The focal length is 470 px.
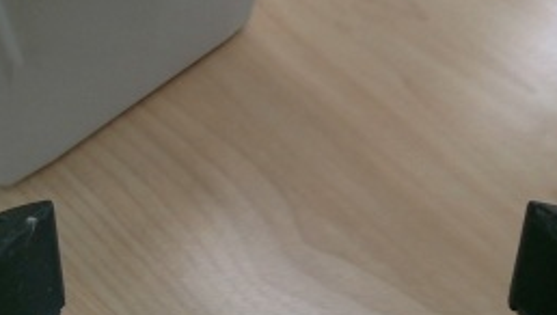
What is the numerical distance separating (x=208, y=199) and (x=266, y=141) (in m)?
0.042

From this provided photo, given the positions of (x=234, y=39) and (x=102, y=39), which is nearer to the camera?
(x=102, y=39)

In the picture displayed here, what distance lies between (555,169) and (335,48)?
0.127m

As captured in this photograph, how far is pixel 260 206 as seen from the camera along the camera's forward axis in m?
0.205

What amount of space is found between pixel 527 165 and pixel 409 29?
9.9 cm

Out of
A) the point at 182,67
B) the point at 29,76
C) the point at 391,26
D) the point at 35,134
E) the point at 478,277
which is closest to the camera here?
the point at 29,76

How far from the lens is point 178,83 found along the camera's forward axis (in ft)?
0.755

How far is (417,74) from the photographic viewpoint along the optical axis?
0.263 metres

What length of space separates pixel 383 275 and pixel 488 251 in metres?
0.053

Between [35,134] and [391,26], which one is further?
[391,26]

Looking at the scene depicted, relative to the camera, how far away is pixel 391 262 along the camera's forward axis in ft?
0.664

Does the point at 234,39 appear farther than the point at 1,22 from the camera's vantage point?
Yes

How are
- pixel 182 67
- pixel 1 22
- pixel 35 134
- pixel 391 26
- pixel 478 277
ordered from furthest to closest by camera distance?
pixel 391 26
pixel 182 67
pixel 478 277
pixel 35 134
pixel 1 22

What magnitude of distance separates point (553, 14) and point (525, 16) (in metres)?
0.021

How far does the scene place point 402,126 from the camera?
242 millimetres

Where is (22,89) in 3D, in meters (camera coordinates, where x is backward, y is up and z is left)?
(-0.155, 0.023, 0.087)

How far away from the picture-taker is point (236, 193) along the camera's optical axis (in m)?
0.206

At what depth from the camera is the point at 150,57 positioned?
0.658 feet

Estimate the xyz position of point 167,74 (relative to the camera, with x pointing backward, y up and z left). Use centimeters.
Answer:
(-22.0, 3.9, 5.2)

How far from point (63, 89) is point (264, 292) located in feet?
0.360

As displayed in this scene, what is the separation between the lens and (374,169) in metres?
0.226

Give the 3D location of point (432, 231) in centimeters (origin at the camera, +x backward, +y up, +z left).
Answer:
(-21.4, -3.4, -6.9)

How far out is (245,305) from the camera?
18.1 cm
